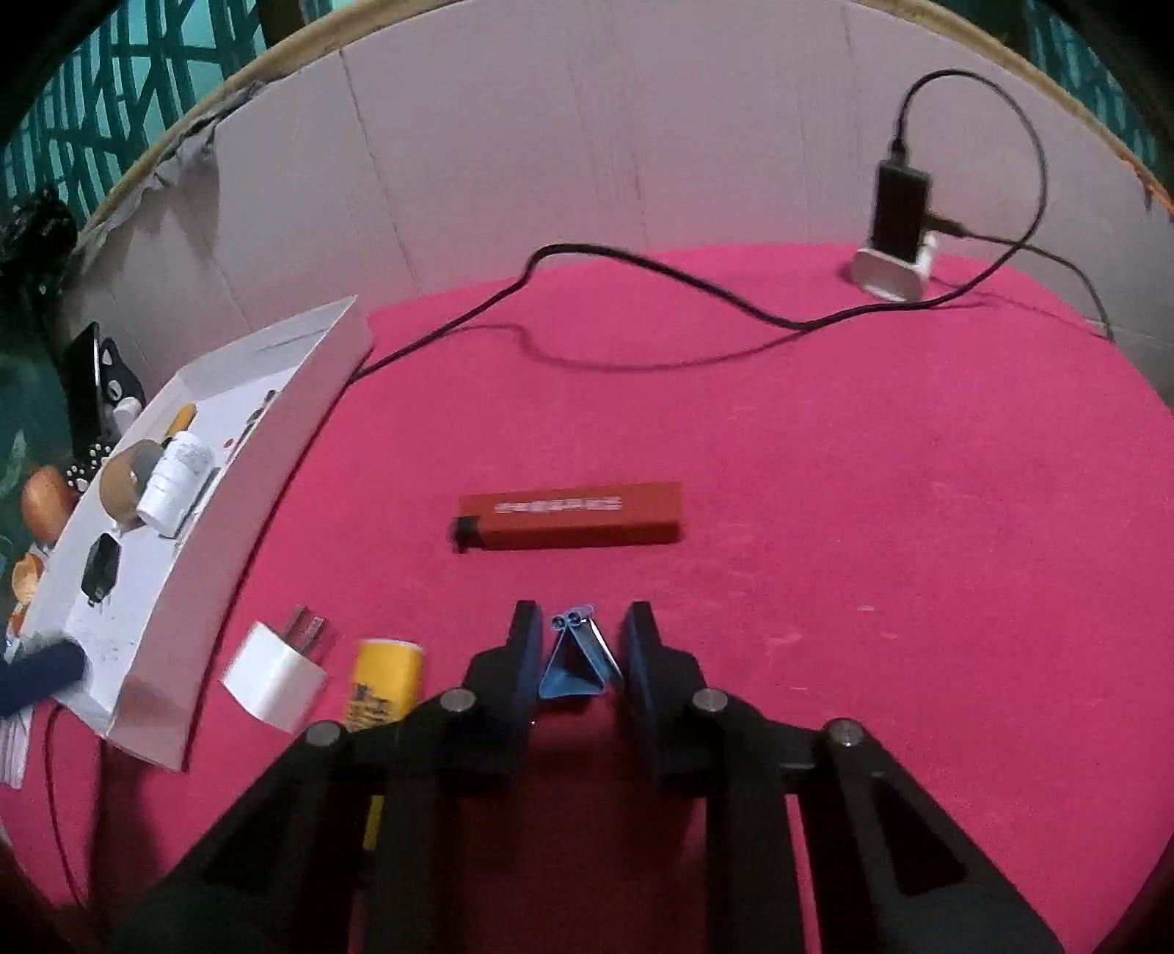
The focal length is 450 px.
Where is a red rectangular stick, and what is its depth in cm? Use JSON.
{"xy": [569, 514], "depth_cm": 14.6}
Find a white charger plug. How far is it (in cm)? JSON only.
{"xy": [276, 668], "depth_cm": 11.0}
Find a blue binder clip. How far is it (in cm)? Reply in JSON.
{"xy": [573, 661], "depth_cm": 11.8}
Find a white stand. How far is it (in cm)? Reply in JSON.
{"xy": [889, 275], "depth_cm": 22.6}
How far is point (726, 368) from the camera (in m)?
0.205
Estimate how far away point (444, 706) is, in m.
0.077
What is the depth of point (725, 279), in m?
0.273
